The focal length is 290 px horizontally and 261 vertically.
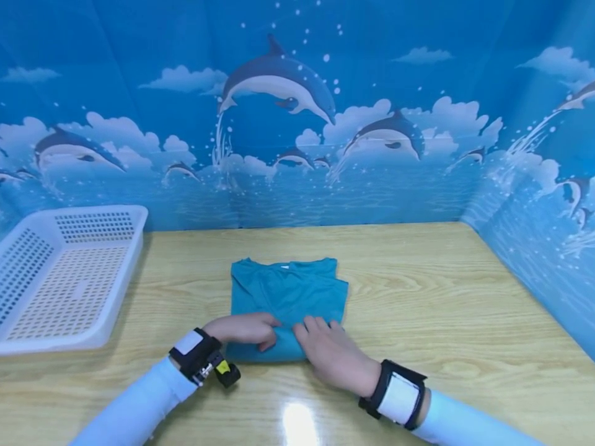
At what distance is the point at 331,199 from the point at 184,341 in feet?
1.45

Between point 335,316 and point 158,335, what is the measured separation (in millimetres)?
311

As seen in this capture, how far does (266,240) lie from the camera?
0.70m

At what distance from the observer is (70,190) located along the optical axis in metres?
0.57

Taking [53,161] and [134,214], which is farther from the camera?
[134,214]

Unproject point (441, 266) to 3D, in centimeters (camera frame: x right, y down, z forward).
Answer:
(30.9, 10.4, 67.4)

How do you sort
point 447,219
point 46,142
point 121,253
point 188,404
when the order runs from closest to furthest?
point 188,404 → point 46,142 → point 121,253 → point 447,219

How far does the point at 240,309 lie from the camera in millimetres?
540

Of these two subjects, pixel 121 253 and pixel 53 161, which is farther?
pixel 121 253

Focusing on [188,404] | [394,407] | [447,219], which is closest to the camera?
[394,407]

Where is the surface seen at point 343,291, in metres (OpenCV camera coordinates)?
(0.086, 0.143, 0.569)

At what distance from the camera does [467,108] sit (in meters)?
0.54

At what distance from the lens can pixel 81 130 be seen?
48.1cm

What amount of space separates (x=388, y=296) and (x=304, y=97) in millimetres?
433

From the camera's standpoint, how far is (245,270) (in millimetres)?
599

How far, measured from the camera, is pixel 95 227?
0.64 m

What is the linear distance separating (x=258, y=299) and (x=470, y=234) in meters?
0.56

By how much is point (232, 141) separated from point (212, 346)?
386 mm

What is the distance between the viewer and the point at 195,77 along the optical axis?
43.9 cm

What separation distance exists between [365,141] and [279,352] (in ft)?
1.43

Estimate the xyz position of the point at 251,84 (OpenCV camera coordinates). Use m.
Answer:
(-0.072, -0.239, 0.455)

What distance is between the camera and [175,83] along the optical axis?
0.44m

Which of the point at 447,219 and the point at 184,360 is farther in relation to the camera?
the point at 447,219
